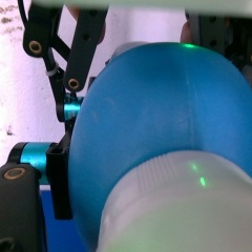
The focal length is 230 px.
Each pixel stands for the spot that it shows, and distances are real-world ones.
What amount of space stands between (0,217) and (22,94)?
0.247 m

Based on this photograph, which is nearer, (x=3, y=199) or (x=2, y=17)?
(x=3, y=199)

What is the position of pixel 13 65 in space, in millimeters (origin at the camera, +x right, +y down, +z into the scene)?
(-135, -72, 274)

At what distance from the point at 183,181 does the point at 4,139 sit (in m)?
0.297

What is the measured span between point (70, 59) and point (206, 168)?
0.077m

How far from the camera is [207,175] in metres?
0.061

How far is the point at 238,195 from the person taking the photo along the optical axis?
55 millimetres

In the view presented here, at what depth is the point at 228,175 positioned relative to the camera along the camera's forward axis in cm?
6.2

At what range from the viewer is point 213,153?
7.3 cm

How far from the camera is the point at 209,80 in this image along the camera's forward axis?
75mm

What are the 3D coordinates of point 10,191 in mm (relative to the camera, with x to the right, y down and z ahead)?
(-38, 22, 76)

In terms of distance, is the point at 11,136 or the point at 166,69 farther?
the point at 11,136

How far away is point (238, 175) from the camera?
0.206ft

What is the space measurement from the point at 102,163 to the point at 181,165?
2.7 cm

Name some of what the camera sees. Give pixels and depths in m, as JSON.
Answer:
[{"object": "bottle", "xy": [166, 121], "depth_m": 0.068}, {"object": "white cap", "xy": [194, 210], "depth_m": 0.052}]

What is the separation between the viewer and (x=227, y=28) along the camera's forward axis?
10.5 cm

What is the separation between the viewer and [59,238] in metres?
0.242

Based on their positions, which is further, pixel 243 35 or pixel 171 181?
pixel 243 35
